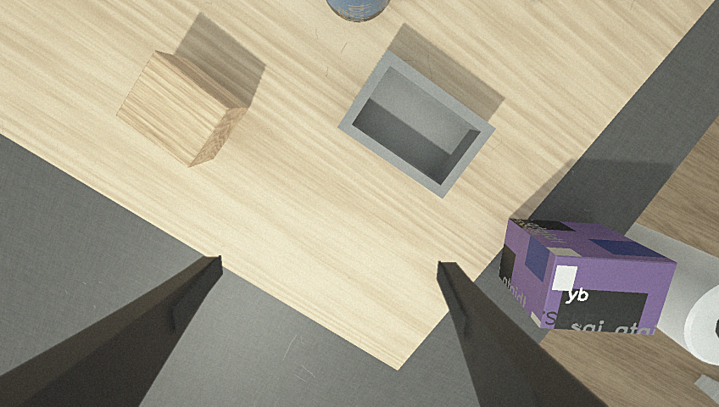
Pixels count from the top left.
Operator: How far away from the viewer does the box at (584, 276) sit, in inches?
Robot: ~9.3 in.
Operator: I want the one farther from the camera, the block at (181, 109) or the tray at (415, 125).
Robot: The tray.
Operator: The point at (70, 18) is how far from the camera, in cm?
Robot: ~27.4 cm.
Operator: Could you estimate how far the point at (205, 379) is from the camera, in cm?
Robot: ~36.2 cm.
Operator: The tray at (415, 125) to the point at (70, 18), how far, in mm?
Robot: ~279 mm.
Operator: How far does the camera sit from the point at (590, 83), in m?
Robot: ~0.281 m.
